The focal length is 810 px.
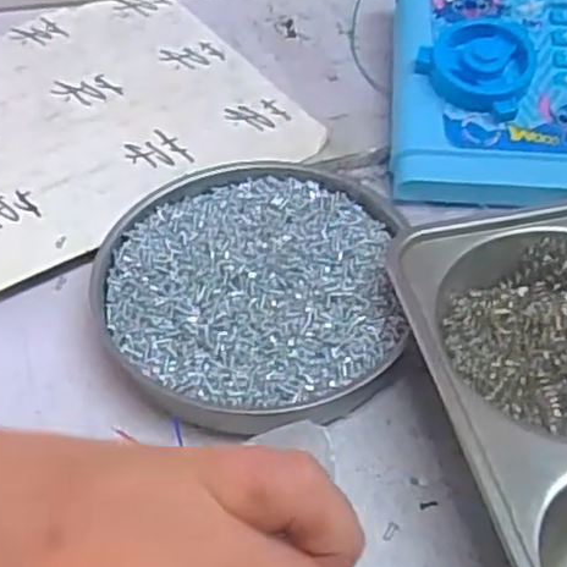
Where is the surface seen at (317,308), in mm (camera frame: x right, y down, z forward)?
(14, 11, 336)

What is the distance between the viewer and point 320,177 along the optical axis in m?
0.38

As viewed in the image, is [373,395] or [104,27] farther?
[104,27]

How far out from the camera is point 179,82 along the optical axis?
467 millimetres

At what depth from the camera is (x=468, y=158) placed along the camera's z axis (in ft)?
1.27

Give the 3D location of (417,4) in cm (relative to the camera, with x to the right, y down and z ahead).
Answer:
(6.9, -14.5, 43.6)

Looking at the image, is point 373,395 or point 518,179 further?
point 518,179

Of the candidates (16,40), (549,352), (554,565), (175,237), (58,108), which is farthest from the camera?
(16,40)

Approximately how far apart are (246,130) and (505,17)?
0.14m

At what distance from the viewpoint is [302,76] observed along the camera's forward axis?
0.47 metres

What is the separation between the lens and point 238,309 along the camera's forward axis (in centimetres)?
34.1

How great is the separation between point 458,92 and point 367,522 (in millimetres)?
215

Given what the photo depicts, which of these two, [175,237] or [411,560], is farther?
[175,237]

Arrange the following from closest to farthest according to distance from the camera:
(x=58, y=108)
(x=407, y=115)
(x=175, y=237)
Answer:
(x=175, y=237), (x=407, y=115), (x=58, y=108)

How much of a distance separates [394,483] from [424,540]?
0.96 inches

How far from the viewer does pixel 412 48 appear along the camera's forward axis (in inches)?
16.33

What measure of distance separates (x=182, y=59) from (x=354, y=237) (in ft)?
0.62

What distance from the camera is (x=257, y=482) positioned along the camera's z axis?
16.8cm

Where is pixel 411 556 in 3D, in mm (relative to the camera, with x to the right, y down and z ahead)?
(45, 96, 281)

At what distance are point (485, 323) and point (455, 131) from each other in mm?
114

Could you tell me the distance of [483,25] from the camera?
1.353 feet

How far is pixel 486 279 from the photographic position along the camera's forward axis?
33.5 cm

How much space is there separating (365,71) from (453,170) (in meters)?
0.11
